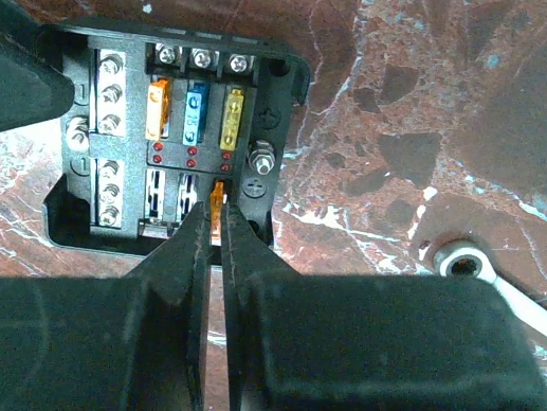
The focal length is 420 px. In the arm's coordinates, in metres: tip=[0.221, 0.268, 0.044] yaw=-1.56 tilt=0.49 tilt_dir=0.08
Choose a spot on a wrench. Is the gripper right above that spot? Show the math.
Wrench: pixel (458, 257)
Going straight down, the gripper lands at: (204, 210)
Error right in the image ≈ 0.111 m
Error up in the image ≈ -0.038 m
Image right, in the arm's axes = (cos(yaw), sin(yaw)) = (cos(-1.56), sin(-1.56)) = (0.011, -1.000)
Image up, in the arm's axes = (-sin(yaw), cos(yaw)) = (1.000, 0.011)
Move = error right · image right + error up · image up = 0.111 · (0.011, -1.000) + (-0.038) · (1.000, 0.011) = (-0.037, -0.111) m
Target = tip + move = (0.221, 0.268) + (-0.037, -0.111) = (0.184, 0.157) m
Length of the move = √((-0.037)² + (-0.111)²) = 0.117 m
Lined up (within 0.02 m)? 0.117 ≥ 0.02, so no
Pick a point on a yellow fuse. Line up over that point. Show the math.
Yellow fuse: pixel (235, 97)
Going straight down, the gripper lands at: (204, 210)
Error right in the image ≈ 0.010 m
Error up in the image ≈ 0.040 m
Image right, in the arm's axes = (cos(yaw), sin(yaw)) = (cos(-1.56), sin(-1.56)) = (0.011, -1.000)
Image up, in the arm's axes = (-sin(yaw), cos(yaw)) = (1.000, 0.011)
Move = error right · image right + error up · image up = 0.010 · (0.011, -1.000) + 0.040 · (1.000, 0.011) = (0.040, -0.010) m
Target = tip + move = (0.221, 0.268) + (0.040, -0.010) = (0.261, 0.258) m
Length of the move = √(0.040² + (-0.010)²) = 0.041 m
Already lined up (within 0.02 m)? 0.041 ≥ 0.02, so no
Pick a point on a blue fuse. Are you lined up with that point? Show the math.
Blue fuse: pixel (198, 95)
Going straight down, the gripper lands at: (204, 210)
Error right in the image ≈ -0.002 m
Error up in the image ≈ 0.042 m
Image right, in the arm's axes = (cos(yaw), sin(yaw)) = (cos(-1.56), sin(-1.56)) = (0.011, -1.000)
Image up, in the arm's axes = (-sin(yaw), cos(yaw)) = (1.000, 0.011)
Move = error right · image right + error up · image up = -0.002 · (0.011, -1.000) + 0.042 · (1.000, 0.011) = (0.042, 0.002) m
Target = tip + move = (0.221, 0.268) + (0.042, 0.002) = (0.263, 0.270) m
Length of the move = √(0.042² + 0.002²) = 0.042 m
Lined up (within 0.02 m)? 0.042 ≥ 0.02, so no
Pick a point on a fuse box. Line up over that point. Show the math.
Fuse box: pixel (177, 122)
Going straight down, the gripper lands at: (204, 210)
Error right in the image ≈ -0.010 m
Error up in the image ≈ 0.031 m
Image right, in the arm's axes = (cos(yaw), sin(yaw)) = (cos(-1.56), sin(-1.56)) = (0.011, -1.000)
Image up, in the arm's axes = (-sin(yaw), cos(yaw)) = (1.000, 0.011)
Move = error right · image right + error up · image up = -0.010 · (0.011, -1.000) + 0.031 · (1.000, 0.011) = (0.031, 0.010) m
Target = tip + move = (0.221, 0.268) + (0.031, 0.010) = (0.252, 0.278) m
Length of the move = √(0.031² + 0.010²) = 0.033 m
Already lined up (within 0.02 m)? 0.033 ≥ 0.02, so no
